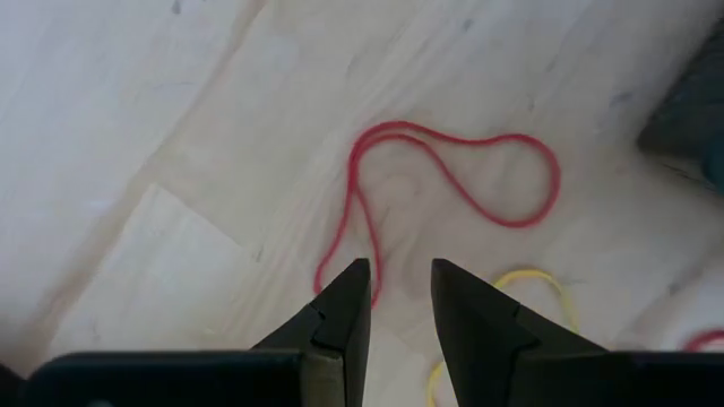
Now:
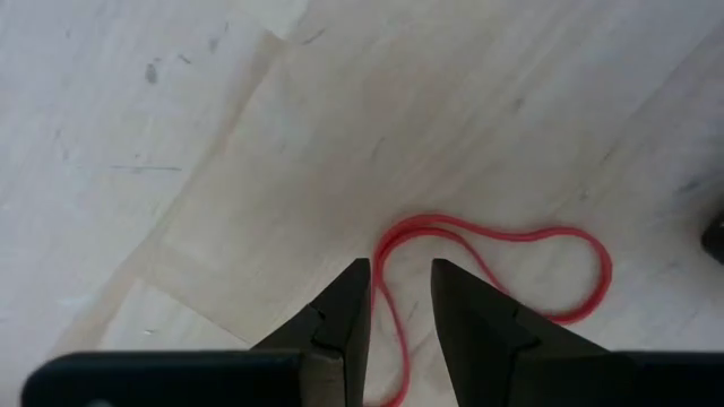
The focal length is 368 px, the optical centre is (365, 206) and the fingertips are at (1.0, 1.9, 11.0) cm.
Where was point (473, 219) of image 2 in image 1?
[435, 126]
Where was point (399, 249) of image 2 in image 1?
[371, 153]
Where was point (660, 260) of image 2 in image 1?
[604, 167]
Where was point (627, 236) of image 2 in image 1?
[572, 144]
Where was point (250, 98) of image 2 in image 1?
[251, 24]
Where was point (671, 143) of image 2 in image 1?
[602, 56]
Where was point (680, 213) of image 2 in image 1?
[617, 122]
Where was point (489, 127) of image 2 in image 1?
[445, 46]
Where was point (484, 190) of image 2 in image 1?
[443, 99]
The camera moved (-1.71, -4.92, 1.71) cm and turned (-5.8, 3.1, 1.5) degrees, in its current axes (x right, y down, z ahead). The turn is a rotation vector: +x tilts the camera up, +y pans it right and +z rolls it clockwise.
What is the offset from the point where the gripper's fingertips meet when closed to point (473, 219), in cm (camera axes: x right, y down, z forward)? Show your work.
Same point in image 1: (435, 126)
Lens distortion: small
Corrected for the turn = (435, 126) rotated by (5.8, -3.1, -1.5) degrees = (414, 85)
Parallax in y = 85 - 219 = -134 px
Pixels from centre = 85 - 206 = -121 px
Depth = (focal length * move down - pixels from centre * move ahead) / parallax = (368 * (-4.92) - (-121) * 1.71) / (-134) = (-1810.56 - (-206.91)) / (-134) = -1603.65 / (-134) = 12.0 cm
Right of the camera = (x - centre x) * depth / focal length = (473 - 365) * 12.0 / 368 = 3.5 cm
Down from the camera = (y - centre y) * depth / focal length = (219 - 206) * 12.0 / 368 = 0.4 cm
Offset = (right, down, depth) - fingertips = (3.5, 0.4, 12.0) - (1.0, 1.9, 11.0) = (2.5, -1.5, 1.0) cm
Between the fingers? maybe
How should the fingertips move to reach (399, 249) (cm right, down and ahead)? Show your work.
Same point in image 1: (371, 153)
Lens distortion: small
Corrected for the turn = (371, 153) rotated by (5.8, -3.1, -1.5) degrees = (349, 114)
Parallax in y = 114 - 249 = -135 px
Pixels from centre = 114 - 206 = -92 px
Depth = (focal length * move down - pixels from centre * move ahead) / parallax = (368 * (-4.92) - (-92) * 1.71) / (-135) = (-1810.56 - (-157.32)) / (-135) = -1653.24 / (-135) = 12.2 cm
Right of the camera = (x - centre x) * depth / focal length = (399 - 365) * 12.2 / 368 = 1.1 cm
Down from the camera = (y - centre y) * depth / focal length = (249 - 206) * 12.2 / 368 = 1.4 cm
Offset = (right, down, depth) - fingertips = (1.1, 1.4, 12.2) - (1.0, 1.9, 11.0) = (0.1, -0.5, 1.2) cm
Between the fingers? maybe
